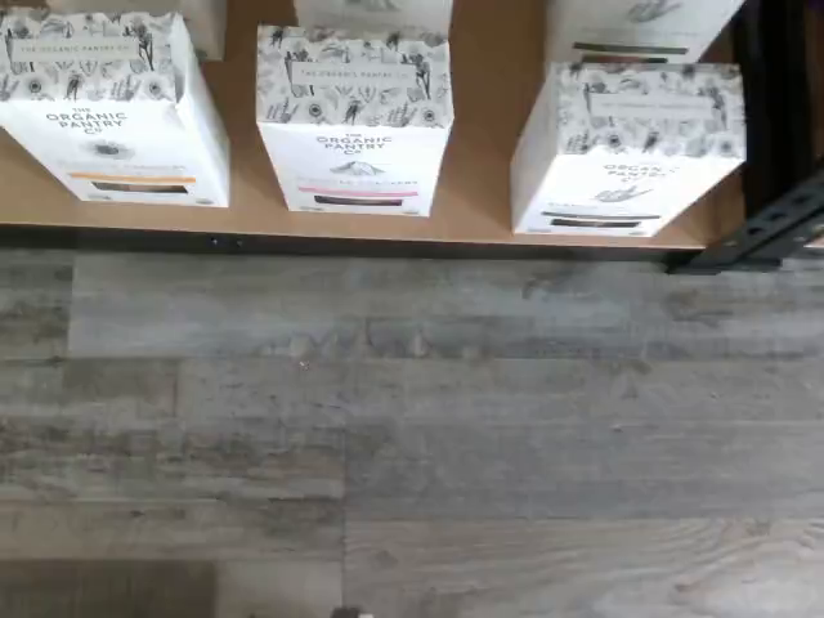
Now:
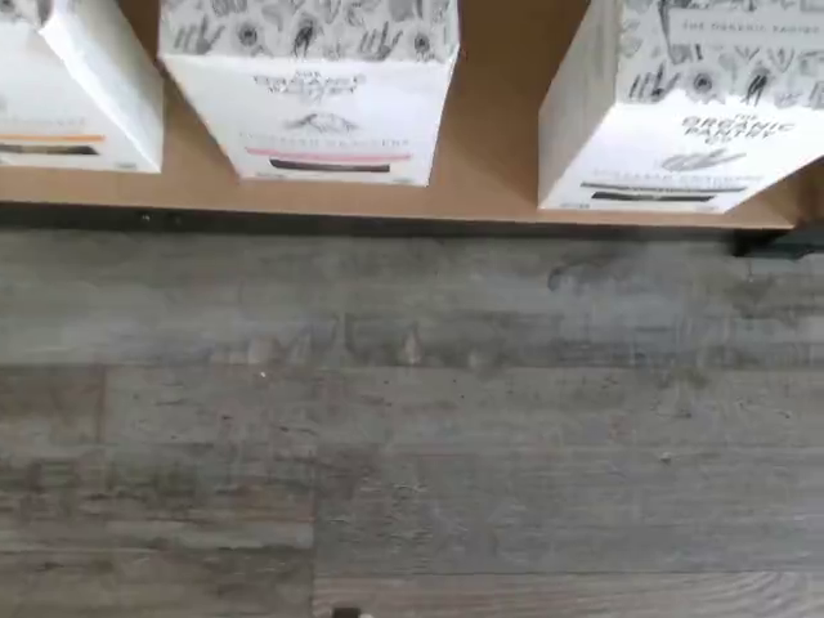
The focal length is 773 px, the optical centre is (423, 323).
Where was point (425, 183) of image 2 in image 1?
[427, 214]
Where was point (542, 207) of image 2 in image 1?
[515, 232]
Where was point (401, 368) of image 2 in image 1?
[409, 359]
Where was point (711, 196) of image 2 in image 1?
[637, 222]
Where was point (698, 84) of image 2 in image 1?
[611, 142]
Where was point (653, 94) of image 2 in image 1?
[582, 148]
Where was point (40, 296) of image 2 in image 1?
[129, 304]
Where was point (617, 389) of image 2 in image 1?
[578, 375]
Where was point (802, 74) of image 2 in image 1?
[680, 135]
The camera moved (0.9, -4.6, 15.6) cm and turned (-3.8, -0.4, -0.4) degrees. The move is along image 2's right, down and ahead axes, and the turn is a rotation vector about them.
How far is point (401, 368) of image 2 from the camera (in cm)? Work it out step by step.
In image 1: (409, 359)
Lens distortion: small
Corrected for the turn = (409, 359) rotated by (3.8, 0.4, 0.4) degrees = (414, 308)
Parallax in y = 308 - 368 = -60 px
Pixels from centre = 308 - 323 = -15 px
Depth = (focal length · move down - pixels from centre · move ahead) / parallax = (773 · (-4.6) - (-15) · 15.6) / (-60) = (-3555.8 - (-234)) / (-60) = -3321.8 / (-60) = 55.4 cm
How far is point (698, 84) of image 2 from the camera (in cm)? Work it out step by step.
In image 1: (611, 142)
Lens distortion: small
Corrected for the turn = (611, 142) rotated by (3.8, 0.4, 0.4) degrees = (622, 88)
Parallax in x = 622 - 698 = -76 px
Pixels from centre = 622 - 423 = 199 px
Depth = (focal length · move right - pixels from centre · move ahead) / parallax = (773 · 0.9 - 199 · 15.6) / (-76) = (695.7 - 3104.4) / (-76) = -2408.7 / (-76) = 31.7 cm
